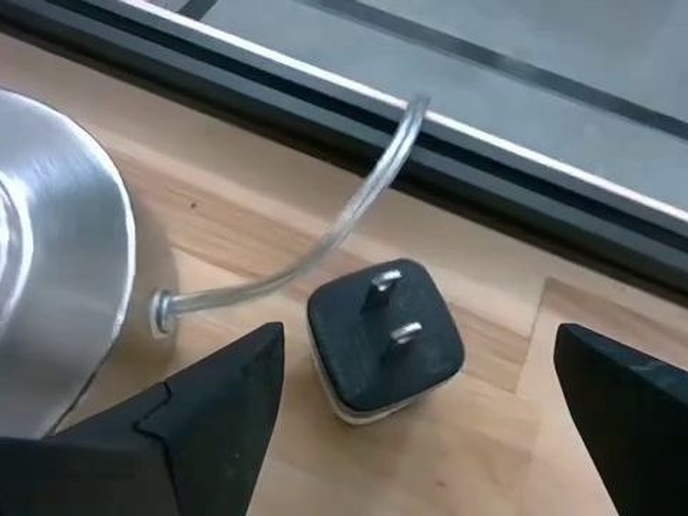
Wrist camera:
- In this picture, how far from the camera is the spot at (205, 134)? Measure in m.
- 0.177 m
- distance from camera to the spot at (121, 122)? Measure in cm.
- 17.8 cm
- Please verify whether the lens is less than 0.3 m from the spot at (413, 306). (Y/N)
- Y
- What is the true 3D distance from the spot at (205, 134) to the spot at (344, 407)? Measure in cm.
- 11.9 cm
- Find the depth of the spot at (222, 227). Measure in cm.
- 16.1 cm
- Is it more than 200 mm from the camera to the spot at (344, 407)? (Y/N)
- N
